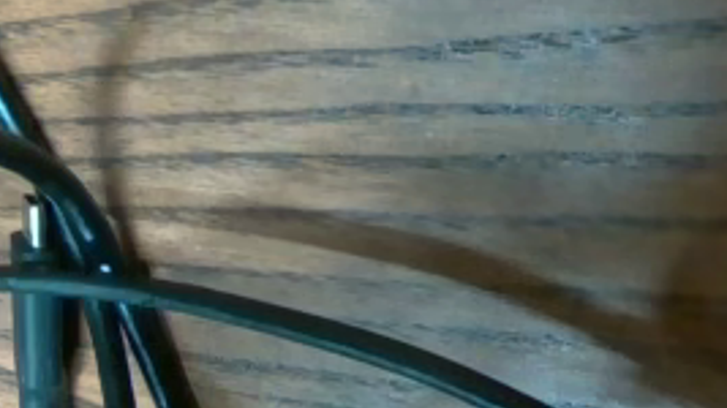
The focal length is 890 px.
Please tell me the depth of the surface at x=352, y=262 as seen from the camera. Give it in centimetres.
12.3 centimetres
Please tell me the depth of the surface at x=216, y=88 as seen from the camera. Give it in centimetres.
12.4 centimetres
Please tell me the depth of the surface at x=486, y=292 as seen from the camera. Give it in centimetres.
11.7 centimetres
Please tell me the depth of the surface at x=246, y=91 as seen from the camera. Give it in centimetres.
12.2 centimetres
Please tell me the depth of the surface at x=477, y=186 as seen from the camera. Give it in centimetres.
11.4 centimetres
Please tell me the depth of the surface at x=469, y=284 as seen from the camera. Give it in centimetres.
11.8 centimetres
